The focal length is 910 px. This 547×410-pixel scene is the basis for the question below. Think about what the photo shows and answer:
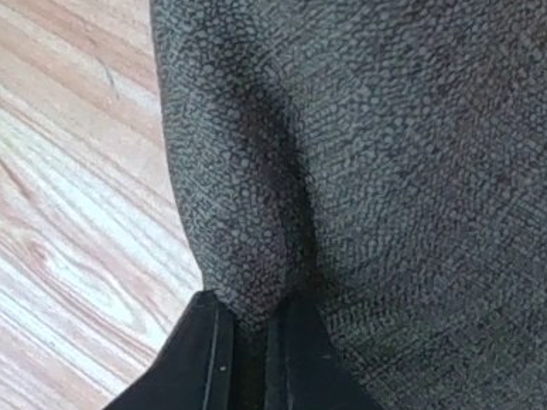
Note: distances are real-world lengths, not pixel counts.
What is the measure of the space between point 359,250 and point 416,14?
3.5cm

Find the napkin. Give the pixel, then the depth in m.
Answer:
[371,23], 0.125 m

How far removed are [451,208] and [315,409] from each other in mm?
49

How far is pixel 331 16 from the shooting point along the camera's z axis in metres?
0.125

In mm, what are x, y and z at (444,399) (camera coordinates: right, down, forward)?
(27, 31, 146)

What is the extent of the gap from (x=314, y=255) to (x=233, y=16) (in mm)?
37

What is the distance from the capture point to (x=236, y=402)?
4.37 inches

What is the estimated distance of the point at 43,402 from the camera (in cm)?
22.2

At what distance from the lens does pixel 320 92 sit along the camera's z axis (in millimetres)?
130

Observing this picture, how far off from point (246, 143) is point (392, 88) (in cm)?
2.2

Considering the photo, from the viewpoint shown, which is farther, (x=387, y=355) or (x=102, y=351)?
(x=102, y=351)

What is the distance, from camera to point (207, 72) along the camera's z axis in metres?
0.131

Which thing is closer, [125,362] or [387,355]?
[387,355]

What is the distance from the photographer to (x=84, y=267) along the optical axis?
202 mm

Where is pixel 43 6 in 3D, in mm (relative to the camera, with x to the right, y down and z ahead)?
(-47, -40, 185)

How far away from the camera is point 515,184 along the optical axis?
0.442 feet

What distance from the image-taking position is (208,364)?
0.362 feet
